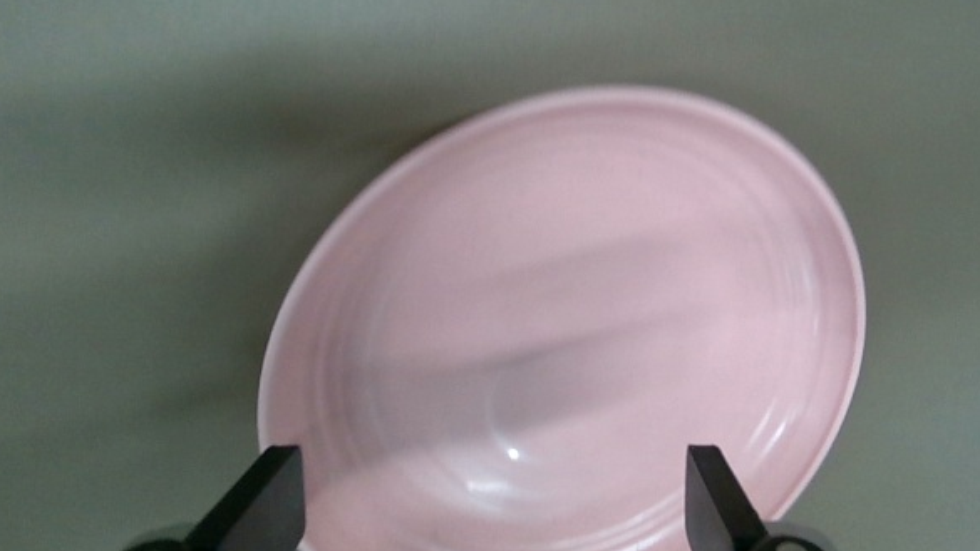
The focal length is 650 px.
Input: aligned with the pink plate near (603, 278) within 1 inch? True or false?
Output: False.
Input: In the direction the gripper is pointing, how far off is the pink plate?
Output: 2 inches.
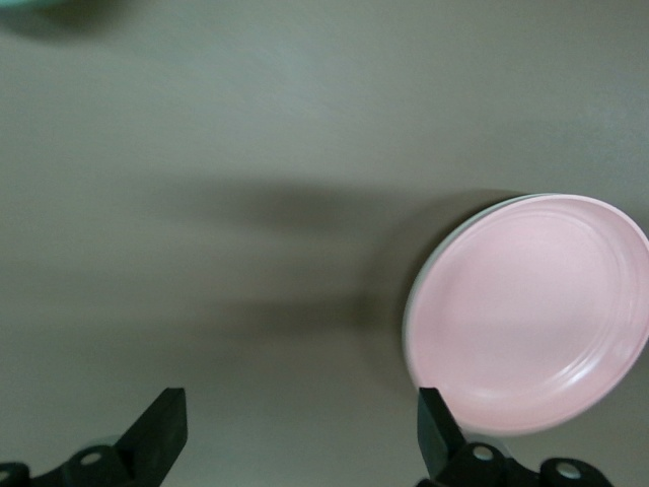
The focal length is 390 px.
Input: In the direction the gripper is pointing, how far off is the pink plate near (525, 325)?
Output: 6 inches.
